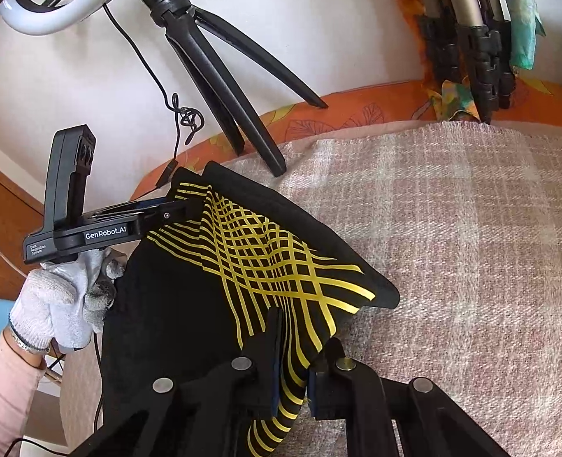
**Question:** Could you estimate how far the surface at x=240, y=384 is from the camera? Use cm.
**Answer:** 6.8 cm

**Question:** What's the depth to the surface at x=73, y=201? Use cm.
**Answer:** 15.2 cm

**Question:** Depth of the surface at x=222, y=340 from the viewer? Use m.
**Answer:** 0.142 m

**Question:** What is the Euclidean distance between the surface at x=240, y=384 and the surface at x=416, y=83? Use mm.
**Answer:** 260 mm

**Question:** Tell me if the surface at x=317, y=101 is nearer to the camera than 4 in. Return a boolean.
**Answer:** false

